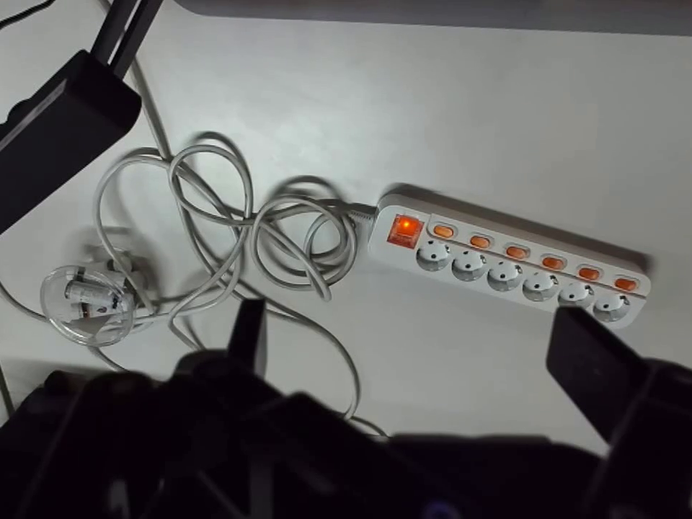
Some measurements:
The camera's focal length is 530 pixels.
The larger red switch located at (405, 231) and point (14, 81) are 18.5 inches apart.
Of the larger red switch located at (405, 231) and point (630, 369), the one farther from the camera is the larger red switch located at (405, 231).
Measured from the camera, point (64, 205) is 25.5 inches away.
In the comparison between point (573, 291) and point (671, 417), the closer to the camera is point (671, 417).
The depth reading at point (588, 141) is 22.7 inches.
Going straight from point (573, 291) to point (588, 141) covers 6.5 inches.
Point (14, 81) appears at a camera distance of 22.5 inches.
